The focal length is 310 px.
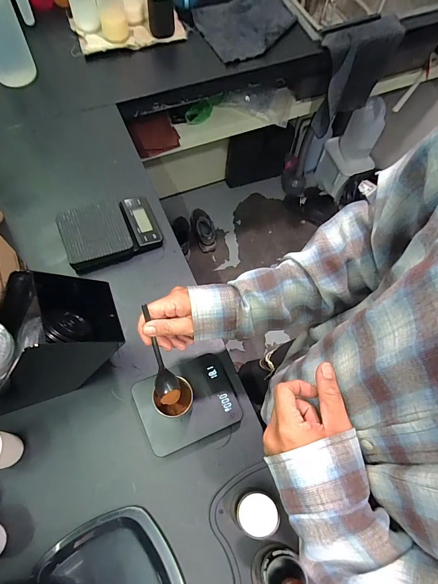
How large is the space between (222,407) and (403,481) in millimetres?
296

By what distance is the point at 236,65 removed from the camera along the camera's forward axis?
0.969 metres

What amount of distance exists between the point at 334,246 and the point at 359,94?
3.602 feet

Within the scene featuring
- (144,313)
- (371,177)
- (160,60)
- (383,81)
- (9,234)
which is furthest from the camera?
(371,177)

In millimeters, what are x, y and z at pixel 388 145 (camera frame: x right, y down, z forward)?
(880, -725, 1830)

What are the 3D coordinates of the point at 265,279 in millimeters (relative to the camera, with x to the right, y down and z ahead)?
(58, -9, 413)

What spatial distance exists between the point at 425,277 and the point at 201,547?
0.465 m

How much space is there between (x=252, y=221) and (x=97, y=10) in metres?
1.169

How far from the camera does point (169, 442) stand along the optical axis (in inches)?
17.66

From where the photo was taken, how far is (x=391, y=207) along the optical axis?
330 millimetres

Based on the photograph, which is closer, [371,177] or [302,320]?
[302,320]

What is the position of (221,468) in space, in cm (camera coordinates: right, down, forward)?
(0.4, 30.2, 46.9)

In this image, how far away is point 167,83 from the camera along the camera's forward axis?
0.896 metres

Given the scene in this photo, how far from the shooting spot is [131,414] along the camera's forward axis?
497 millimetres

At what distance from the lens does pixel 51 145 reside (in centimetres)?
74.9

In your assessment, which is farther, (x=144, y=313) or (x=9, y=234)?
(x=9, y=234)

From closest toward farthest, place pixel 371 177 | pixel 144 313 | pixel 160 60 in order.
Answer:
pixel 144 313
pixel 160 60
pixel 371 177

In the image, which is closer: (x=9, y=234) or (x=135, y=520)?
(x=135, y=520)

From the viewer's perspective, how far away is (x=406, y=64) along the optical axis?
4.427ft

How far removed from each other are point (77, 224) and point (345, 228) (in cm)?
50.6

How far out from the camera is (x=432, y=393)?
8.30 inches

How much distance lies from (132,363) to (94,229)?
0.287m

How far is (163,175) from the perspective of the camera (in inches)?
72.00
